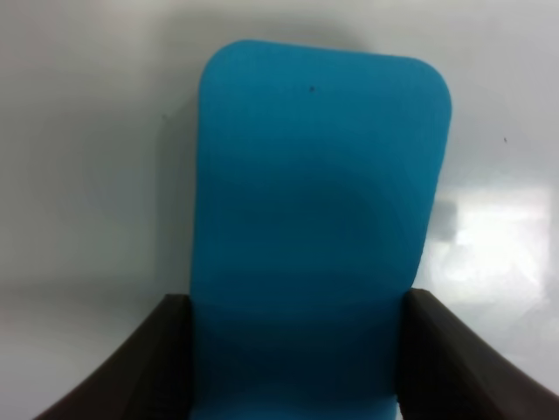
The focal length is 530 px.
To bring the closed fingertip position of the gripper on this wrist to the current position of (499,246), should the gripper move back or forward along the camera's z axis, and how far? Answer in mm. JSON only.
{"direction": "forward", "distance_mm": 25}

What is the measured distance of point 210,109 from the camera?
99mm

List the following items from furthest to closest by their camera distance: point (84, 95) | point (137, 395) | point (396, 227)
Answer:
point (84, 95) > point (396, 227) > point (137, 395)

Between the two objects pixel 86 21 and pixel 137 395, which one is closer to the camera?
pixel 137 395

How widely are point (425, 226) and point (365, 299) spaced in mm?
20

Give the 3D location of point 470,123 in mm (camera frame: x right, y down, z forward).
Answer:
(48, -22, 137)

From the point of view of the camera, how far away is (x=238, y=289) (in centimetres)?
11.0

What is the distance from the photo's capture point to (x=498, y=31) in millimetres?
132

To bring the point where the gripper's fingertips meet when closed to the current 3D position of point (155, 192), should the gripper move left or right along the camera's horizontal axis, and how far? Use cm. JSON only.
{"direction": "left", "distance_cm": 3.5}

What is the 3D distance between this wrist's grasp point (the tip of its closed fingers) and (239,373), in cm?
1.4

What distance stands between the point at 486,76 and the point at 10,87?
0.387 feet

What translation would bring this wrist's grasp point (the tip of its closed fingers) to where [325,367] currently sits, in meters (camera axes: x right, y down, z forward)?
(0.007, 0.004, -0.004)

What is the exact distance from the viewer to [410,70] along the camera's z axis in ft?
0.333

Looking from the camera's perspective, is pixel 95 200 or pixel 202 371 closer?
pixel 202 371

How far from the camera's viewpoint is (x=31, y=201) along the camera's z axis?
13.8 cm

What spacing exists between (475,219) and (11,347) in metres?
0.130

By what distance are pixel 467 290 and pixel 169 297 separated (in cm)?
8.2

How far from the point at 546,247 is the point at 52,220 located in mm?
131

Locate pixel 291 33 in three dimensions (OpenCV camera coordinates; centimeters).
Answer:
(0.2, -4.3, 13.1)

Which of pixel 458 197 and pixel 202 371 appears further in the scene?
pixel 458 197

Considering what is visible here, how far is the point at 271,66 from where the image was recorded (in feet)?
0.324

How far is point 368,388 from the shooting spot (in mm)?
118

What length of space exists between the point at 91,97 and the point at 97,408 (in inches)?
3.27

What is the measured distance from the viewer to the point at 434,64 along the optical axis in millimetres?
134

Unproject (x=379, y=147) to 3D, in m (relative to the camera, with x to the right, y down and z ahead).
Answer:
(0.019, -0.012, 0.105)

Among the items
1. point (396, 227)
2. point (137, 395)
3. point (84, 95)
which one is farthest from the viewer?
point (84, 95)

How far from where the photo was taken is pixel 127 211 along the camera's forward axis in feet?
0.457
